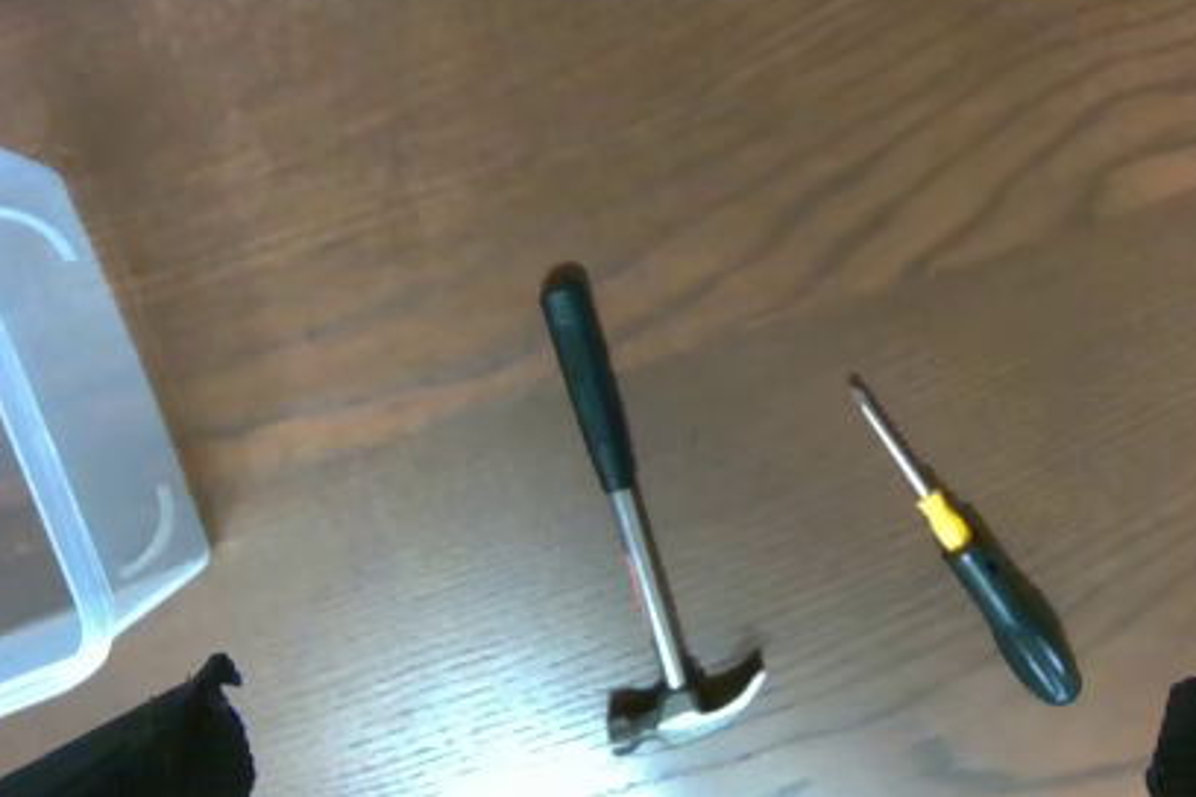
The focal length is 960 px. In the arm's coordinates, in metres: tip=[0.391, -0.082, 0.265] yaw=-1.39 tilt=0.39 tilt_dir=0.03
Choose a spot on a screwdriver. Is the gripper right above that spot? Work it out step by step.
Screwdriver: at (1015, 613)
Spot straight below the gripper: (651, 470)
Offset right in the image ≈ 0.142 m
Offset up in the image ≈ -0.054 m
Image right, in the arm's axes = (cos(yaw), sin(yaw)) = (cos(-1.39), sin(-1.39)) = (0.180, -0.984)
Image up, in the arm's axes = (-sin(yaw), cos(yaw)) = (0.984, 0.180)
Move = offset right × image right + offset up × image up = 0.142 × (0.180, -0.984) + (-0.054) × (0.984, 0.180) = (-0.028, -0.149) m
New position = tip + move = (0.391, -0.082) + (-0.028, -0.149) = (0.363, -0.231) m
Length of the move = √((-0.028)² + (-0.149)²) = 0.152 m
Lined up (within 0.02 m)? 0.152 ≥ 0.02, so no
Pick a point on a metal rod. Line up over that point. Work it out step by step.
Metal rod: at (631, 520)
Spot straight below the gripper: (651, 470)
Offset right in the image ≈ -0.008 m
Offset up in the image ≈ -0.019 m
Image right, in the arm's axes = (cos(yaw), sin(yaw)) = (cos(-1.39), sin(-1.39)) = (0.180, -0.984)
Image up, in the arm's axes = (-sin(yaw), cos(yaw)) = (0.984, 0.180)
Move = offset right × image right + offset up × image up = -0.008 × (0.180, -0.984) + (-0.019) × (0.984, 0.180) = (-0.020, 0.004) m
New position = tip + move = (0.391, -0.082) + (-0.020, 0.004) = (0.371, -0.078) m
Length of the move = √((-0.020)² + 0.004²) = 0.02040 m
Already lined up (within 0.02 m)? 0.02040 ≥ 0.02, so no
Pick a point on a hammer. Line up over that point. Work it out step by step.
Hammer: at (672, 710)
Spot straight below the gripper: (651, 470)
Offset right in the image ≈ 0.008 m
Offset up in the image ≈ -0.094 m
Image right, in the arm's axes = (cos(yaw), sin(yaw)) = (cos(-1.39), sin(-1.39)) = (0.180, -0.984)
Image up, in the arm's axes = (-sin(yaw), cos(yaw)) = (0.984, 0.180)
Move = offset right × image right + offset up × image up = 0.008 × (0.180, -0.984) + (-0.094) × (0.984, 0.180) = (-0.091, -0.025) m
New position = tip + move = (0.391, -0.082) + (-0.091, -0.025) = (0.300, -0.107) m
Length of the move = √((-0.091)² + (-0.025)²) = 0.094 m
Already lined up (within 0.02 m)? 0.094 ≥ 0.02, so no
